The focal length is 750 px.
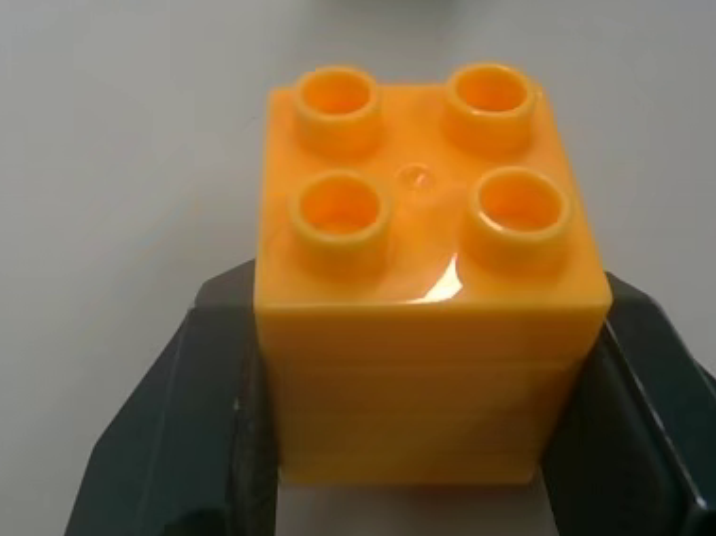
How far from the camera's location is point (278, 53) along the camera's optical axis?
13.3 centimetres

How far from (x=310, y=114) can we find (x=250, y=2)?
0.232 feet

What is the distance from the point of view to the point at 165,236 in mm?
108

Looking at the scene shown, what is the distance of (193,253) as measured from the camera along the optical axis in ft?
0.346

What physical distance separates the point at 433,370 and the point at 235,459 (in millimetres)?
22

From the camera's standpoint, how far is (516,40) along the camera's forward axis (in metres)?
0.133

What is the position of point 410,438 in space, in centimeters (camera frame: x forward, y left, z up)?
(8.4, -0.6, -1.9)

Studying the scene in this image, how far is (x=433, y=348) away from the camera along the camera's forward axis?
0.234 ft

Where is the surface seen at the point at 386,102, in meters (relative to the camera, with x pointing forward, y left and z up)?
(0.086, -0.003, 0.019)

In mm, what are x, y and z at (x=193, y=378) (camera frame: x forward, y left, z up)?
(66, 15, -10)

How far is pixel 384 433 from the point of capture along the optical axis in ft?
0.271

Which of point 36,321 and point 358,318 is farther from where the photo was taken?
point 36,321

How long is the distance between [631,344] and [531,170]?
0.74 inches

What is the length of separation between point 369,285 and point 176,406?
0.020 metres

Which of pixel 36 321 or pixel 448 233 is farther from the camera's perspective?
pixel 36 321

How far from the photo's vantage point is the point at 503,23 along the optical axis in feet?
0.446

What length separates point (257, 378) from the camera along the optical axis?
7.2cm

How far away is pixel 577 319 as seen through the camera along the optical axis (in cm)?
6.8

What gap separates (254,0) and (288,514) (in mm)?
98
